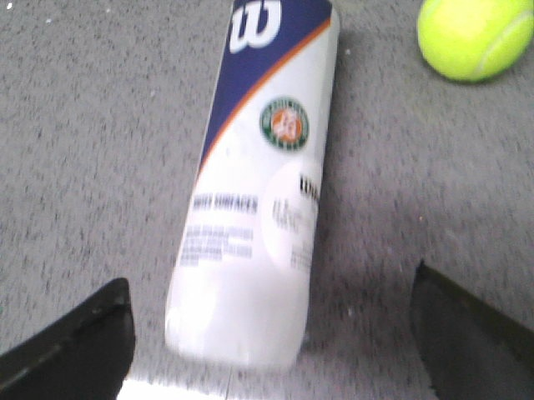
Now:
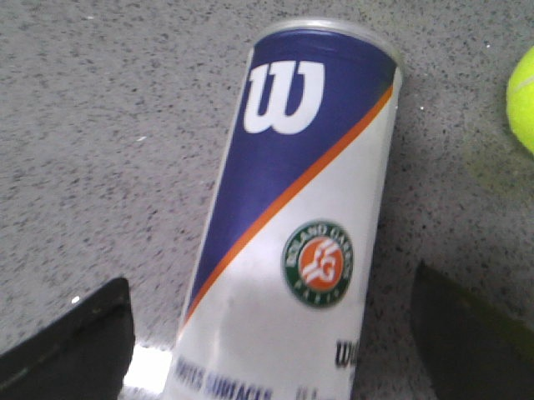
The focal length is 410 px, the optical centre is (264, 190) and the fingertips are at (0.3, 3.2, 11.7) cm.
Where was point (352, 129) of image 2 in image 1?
[302, 42]
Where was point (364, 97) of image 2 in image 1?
[309, 23]
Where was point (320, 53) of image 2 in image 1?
out of view
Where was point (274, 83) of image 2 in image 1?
[248, 18]
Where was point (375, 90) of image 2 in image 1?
[317, 16]
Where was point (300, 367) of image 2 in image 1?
[276, 188]
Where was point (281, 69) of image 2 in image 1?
[252, 9]
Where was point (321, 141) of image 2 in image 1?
[281, 49]
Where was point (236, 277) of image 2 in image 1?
[230, 136]
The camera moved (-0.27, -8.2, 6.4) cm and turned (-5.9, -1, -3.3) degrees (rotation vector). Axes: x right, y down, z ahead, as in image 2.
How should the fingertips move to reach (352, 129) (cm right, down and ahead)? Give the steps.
In image 1: (302, 42)
Lens distortion: small
With the camera's turn undone = (302, 42) rotated by (5.9, 1, 3.3) degrees = (321, -5)
Shift in y = -5 − 129 = -134 px
Pixels from centre = -5 − 190 = -195 px
Depth = (focal length × move down − pixels from centre × move ahead) ÷ shift = (410 × (-8.2) − (-195) × 6.4) ÷ (-134) = (-3362 − (-1248)) ÷ (-134) = -2114 ÷ (-134) = 15.8 cm
Right of the camera = (x − centre x) × depth ÷ focal length = (352 − 264) × 15.8 ÷ 410 = 3.4 cm
Down from the camera = (y − centre y) × depth ÷ focal length = (129 − 190) × 15.8 ÷ 410 = -2.4 cm
Offset = (right, down, depth) − fingertips = (3.4, -2.4, 15.8) − (0.3, 3.2, 11.7) = (3.1, -5.6, 4.1) cm
Between the fingers? no
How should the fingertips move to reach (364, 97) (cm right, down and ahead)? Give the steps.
In image 1: (309, 23)
Lens distortion: small
With the camera's turn undone = (309, 23) rotated by (5.9, 1, 3.3) degrees = (330, -26)
Shift in y = -26 − 97 = -123 px
Pixels from centre = -26 − 190 = -216 px
Depth = (focal length × move down − pixels from centre × move ahead) ÷ shift = (410 × (-8.2) − (-216) × 6.4) ÷ (-123) = (-3362 − (-1382.4)) ÷ (-123) = -1979.6 ÷ (-123) = 16.1 cm
Right of the camera = (x − centre x) × depth ÷ focal length = (364 − 264) × 16.1 ÷ 410 = 3.9 cm
Down from the camera = (y − centre y) × depth ÷ focal length = (97 − 190) × 16.1 ÷ 410 = -3.7 cm
Offset = (right, down, depth) − fingertips = (3.9, -3.7, 16.1) − (0.3, 3.2, 11.7) = (3.6, -6.9, 4.4) cm
Between the fingers? no
